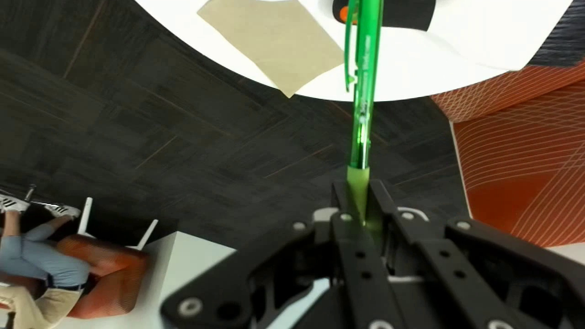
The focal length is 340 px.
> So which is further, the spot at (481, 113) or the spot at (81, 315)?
the spot at (81, 315)
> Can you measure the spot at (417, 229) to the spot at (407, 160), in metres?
around 2.01 m
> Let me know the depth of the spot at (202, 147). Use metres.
around 2.16 m
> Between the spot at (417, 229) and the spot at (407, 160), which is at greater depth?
the spot at (407, 160)
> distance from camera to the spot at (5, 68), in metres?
around 1.66 m
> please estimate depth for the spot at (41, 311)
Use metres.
around 2.86 m
